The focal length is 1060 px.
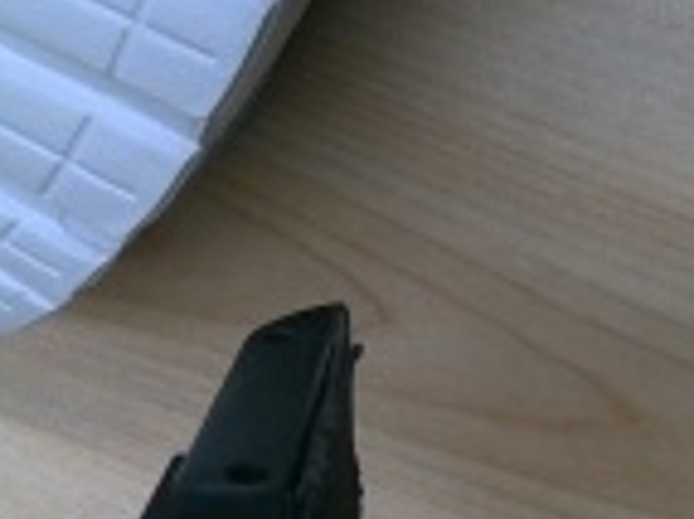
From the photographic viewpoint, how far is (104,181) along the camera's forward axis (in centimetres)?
11.8

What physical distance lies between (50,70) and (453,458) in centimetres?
8.1

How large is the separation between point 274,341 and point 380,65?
8.1 cm

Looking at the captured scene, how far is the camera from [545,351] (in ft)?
0.518

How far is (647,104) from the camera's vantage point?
0.160 m

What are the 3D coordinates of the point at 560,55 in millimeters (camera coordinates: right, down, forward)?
(34, -32, 164)

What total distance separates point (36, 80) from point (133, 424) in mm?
69

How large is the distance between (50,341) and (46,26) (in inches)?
2.84

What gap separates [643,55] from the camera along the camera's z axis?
16.1 centimetres

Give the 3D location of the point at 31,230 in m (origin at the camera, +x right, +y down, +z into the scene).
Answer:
(-0.036, -0.003, 0.127)

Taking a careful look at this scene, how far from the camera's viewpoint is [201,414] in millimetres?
167

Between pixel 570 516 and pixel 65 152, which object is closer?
pixel 65 152

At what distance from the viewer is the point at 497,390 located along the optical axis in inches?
6.24

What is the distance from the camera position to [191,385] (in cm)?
16.8

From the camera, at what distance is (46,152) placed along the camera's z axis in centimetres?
12.0

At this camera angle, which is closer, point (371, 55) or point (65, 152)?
point (65, 152)

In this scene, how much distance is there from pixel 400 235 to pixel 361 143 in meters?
0.016

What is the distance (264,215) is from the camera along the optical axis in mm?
169

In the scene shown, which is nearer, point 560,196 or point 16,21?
point 16,21

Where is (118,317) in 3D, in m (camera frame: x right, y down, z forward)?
(-0.036, 0.009, 0.172)

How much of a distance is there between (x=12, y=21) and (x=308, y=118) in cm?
6.2
